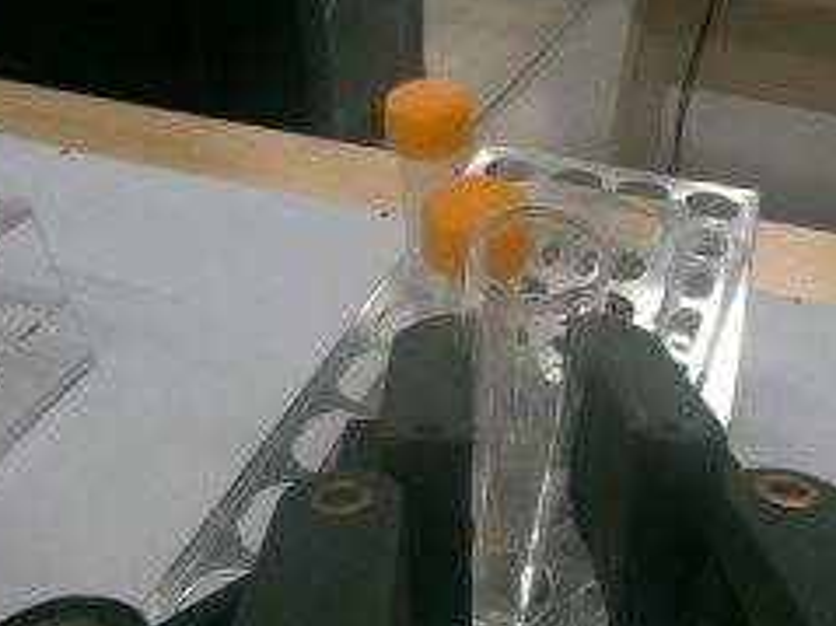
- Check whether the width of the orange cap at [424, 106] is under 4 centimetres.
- yes
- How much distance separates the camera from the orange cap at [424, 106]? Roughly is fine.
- ~0.18 metres
